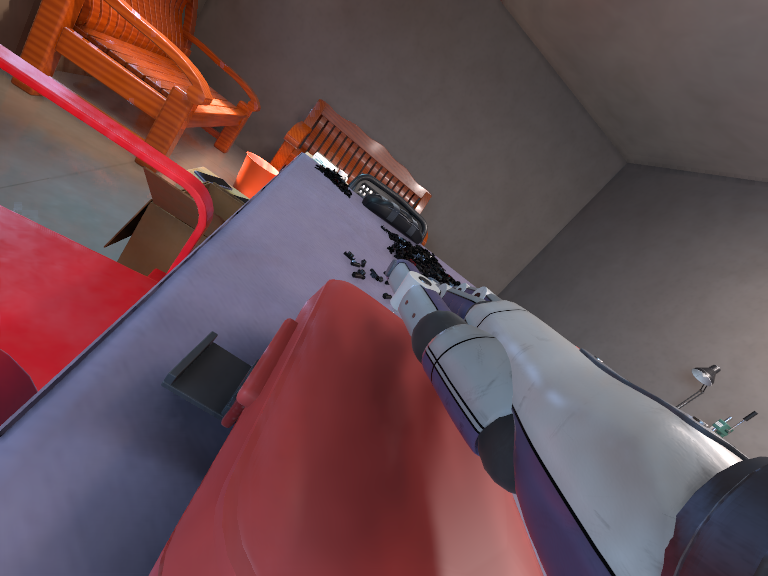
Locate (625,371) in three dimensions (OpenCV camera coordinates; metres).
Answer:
(2.199, 0.760, 3.164)

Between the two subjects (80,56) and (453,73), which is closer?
(80,56)

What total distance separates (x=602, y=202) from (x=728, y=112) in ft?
5.89

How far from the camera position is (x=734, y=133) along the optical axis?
289.0cm

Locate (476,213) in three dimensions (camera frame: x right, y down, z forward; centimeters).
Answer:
(122.5, -98.7, 460.2)

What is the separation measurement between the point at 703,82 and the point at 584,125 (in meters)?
1.65

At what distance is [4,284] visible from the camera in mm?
507

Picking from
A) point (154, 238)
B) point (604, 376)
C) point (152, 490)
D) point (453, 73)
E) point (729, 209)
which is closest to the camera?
point (604, 376)

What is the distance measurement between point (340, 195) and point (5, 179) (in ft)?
4.10

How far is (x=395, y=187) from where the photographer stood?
13.918ft

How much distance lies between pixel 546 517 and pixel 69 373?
0.641 ft

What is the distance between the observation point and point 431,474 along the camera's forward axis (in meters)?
0.14

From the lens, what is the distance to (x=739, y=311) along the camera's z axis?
273.3 centimetres

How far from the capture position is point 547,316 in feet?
13.85

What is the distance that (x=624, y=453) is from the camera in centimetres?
6.4

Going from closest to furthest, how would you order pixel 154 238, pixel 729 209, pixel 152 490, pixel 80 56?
pixel 152 490 → pixel 154 238 → pixel 80 56 → pixel 729 209

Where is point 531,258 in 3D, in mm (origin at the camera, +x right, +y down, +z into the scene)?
(2121, -424, 4997)

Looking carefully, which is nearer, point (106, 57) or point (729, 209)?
point (106, 57)

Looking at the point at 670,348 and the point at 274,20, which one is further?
the point at 274,20

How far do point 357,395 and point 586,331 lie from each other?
13.714 feet

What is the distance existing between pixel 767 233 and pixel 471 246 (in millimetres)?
2751

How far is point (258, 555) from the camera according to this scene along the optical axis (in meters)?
0.08

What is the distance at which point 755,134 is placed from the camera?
108.22 inches
